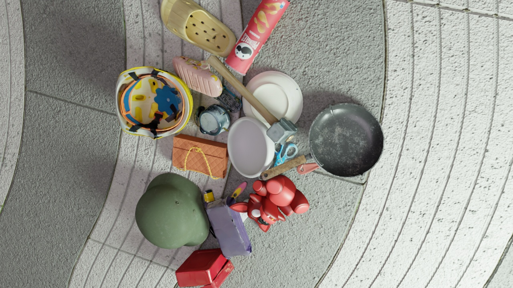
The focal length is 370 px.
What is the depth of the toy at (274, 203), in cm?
108.9
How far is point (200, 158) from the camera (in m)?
1.119
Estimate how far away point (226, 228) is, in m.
1.131
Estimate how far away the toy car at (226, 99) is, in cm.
109.2
